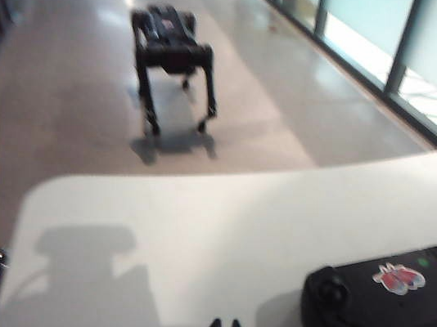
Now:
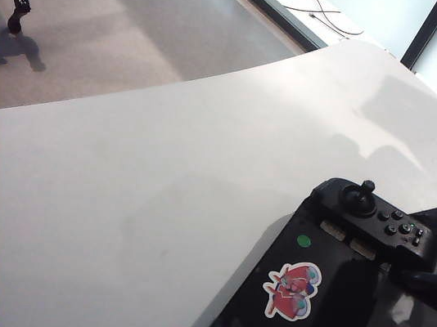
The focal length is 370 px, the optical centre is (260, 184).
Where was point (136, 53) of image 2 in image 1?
[286, 149]
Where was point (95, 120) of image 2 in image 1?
[276, 186]
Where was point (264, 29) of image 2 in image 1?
[402, 133]
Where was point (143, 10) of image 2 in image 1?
[295, 116]
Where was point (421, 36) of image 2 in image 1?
out of view
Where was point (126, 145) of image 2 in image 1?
[294, 203]
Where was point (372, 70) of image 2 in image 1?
out of view
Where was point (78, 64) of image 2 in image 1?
[241, 156]
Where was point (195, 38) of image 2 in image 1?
[337, 139]
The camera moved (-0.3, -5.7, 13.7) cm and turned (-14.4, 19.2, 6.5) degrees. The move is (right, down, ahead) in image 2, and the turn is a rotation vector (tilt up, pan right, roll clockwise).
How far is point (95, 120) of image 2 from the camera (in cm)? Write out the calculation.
Match in image 1: (276, 186)
Lens distortion: small
With the camera's turn undone = (276, 186) rotated by (14.4, -19.2, -6.5) degrees = (141, 94)
Parallax in x = 141 − 95 = 46 px
Pixels from centre = 141 − 260 = -119 px
Depth = (focal length × move right − pixels from centre × move ahead) / parallax = (370 × (-0.3) − (-119) × 13.7) / 46 = (-111 − (-1630.3)) / 46 = 1519.3 / 46 = 33.0 cm
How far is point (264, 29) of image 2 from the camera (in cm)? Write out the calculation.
Match in image 1: (402, 133)
Lens distortion: small
With the camera's turn undone = (402, 133) rotated by (14.4, -19.2, -6.5) degrees = (264, 30)
Parallax in y = 30 − 29 = 1 px, too small to triangulate
Depth ≈ 194.9 cm
